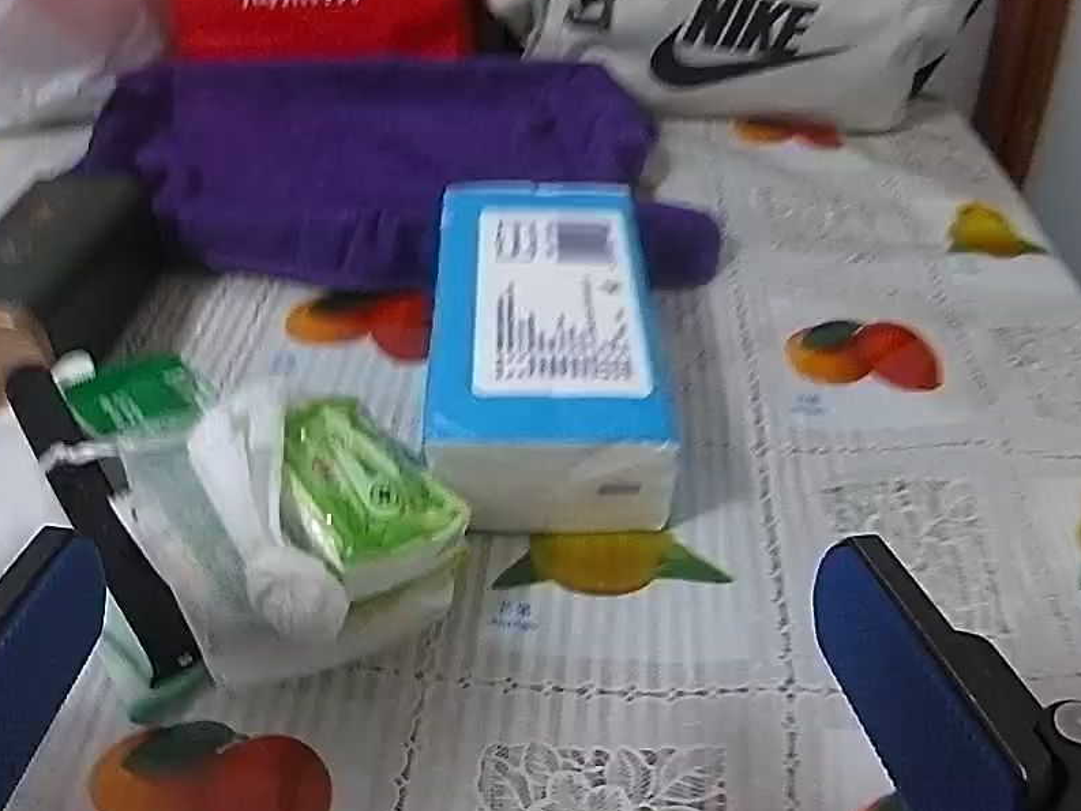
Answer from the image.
[request] If a slot were just wide enough for the blue tissue pack at (545, 417) to pass through, could the green wet-wipe pack at (363, 503) pass through it too?
A. yes
B. no
[reply] A.
[request] If a push sent the green wet-wipe pack at (363, 503) sliding toward the blue tissue pack at (545, 417), which direction would it head from the camera's viewpoint, right or left?
A. right
B. left
[reply] A.
[request] Is the claim 'the green wet-wipe pack at (363, 503) is not on the left side of the photo' correct?
A. no
B. yes
[reply] A.
[request] To centre the purple towel at (310, 172) by extending the frame, which side should I extend, left or right?
A. left
B. right
[reply] A.
